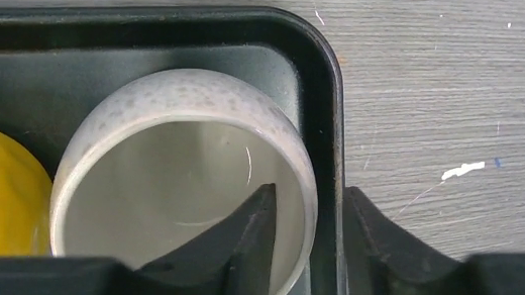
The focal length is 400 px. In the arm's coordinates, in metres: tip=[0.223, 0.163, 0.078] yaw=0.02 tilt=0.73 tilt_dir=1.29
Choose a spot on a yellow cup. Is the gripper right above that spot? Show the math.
Yellow cup: at (22, 178)
Going straight down, the gripper lands at: (308, 194)
Gap right in the picture ~ -0.108 m
Gap up in the picture ~ 0.004 m
Picture right, in the arm's axes = (cos(yaw), sin(yaw)) = (cos(0.02), sin(0.02)) = (1.000, 0.020)
Picture up, in the arm's axes = (-sin(yaw), cos(yaw)) = (-0.020, 1.000)
Move = gap right * picture right + gap up * picture up = -0.108 * (1.000, 0.020) + 0.004 * (-0.020, 1.000) = (-0.108, 0.002) m
Target = tip + move = (0.223, 0.163) + (-0.108, 0.002) = (0.115, 0.165) m
Length of the move = sqrt((-0.108)**2 + 0.002**2) = 0.108 m
Lined up (within 0.02 m)? 0.108 >= 0.02, so no
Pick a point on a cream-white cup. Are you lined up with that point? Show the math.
Cream-white cup: at (171, 153)
Going straight down, the gripper lands at: (308, 194)
Gap right in the picture ~ -0.055 m
Gap up in the picture ~ 0.005 m
Picture right, in the arm's axes = (cos(yaw), sin(yaw)) = (cos(0.02), sin(0.02)) = (1.000, 0.020)
Picture up, in the arm's axes = (-sin(yaw), cos(yaw)) = (-0.020, 1.000)
Move = gap right * picture right + gap up * picture up = -0.055 * (1.000, 0.020) + 0.005 * (-0.020, 1.000) = (-0.055, 0.004) m
Target = tip + move = (0.223, 0.163) + (-0.055, 0.004) = (0.168, 0.167) m
Length of the move = sqrt((-0.055)**2 + 0.004**2) = 0.055 m
Lined up (within 0.02 m)? 0.055 >= 0.02, so no
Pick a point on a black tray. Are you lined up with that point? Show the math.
Black tray: at (63, 59)
Going straight down, the gripper lands at: (308, 194)
Gap right in the picture ~ -0.098 m
Gap up in the picture ~ 0.051 m
Picture right, in the arm's axes = (cos(yaw), sin(yaw)) = (cos(0.02), sin(0.02)) = (1.000, 0.020)
Picture up, in the arm's axes = (-sin(yaw), cos(yaw)) = (-0.020, 1.000)
Move = gap right * picture right + gap up * picture up = -0.098 * (1.000, 0.020) + 0.051 * (-0.020, 1.000) = (-0.099, 0.049) m
Target = tip + move = (0.223, 0.163) + (-0.099, 0.049) = (0.124, 0.212) m
Length of the move = sqrt((-0.099)**2 + 0.049**2) = 0.110 m
Lined up (within 0.02 m)? 0.110 >= 0.02, so no
